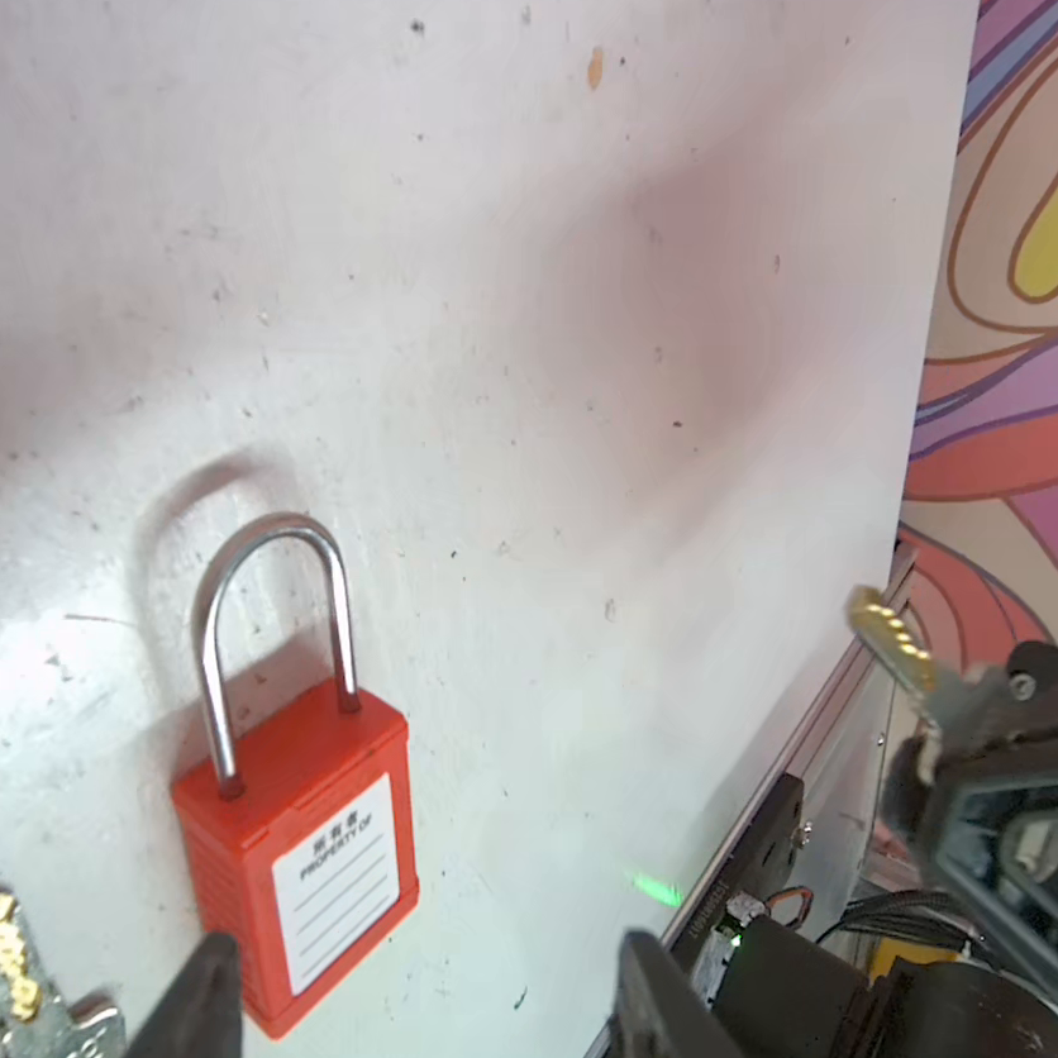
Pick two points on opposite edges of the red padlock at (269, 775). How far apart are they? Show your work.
Physical span ≈ 4.1 cm
Edges: (176, 782), (407, 767)
Apparent span = √((407 − 176)² + (782 − 767)²) = 231 px
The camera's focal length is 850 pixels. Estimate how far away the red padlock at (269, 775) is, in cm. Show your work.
Depth = focal length × physical span ÷ apparent span = 850 × 4.1 ÷ 231 = 15.1 cm
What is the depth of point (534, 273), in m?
0.186
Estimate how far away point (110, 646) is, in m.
0.130
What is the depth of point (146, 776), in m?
0.141
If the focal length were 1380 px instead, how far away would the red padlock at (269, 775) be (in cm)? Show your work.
Depth = focal length × physical span ÷ apparent span = 1380 × 4.1 ÷ 231 = 24.5 cm
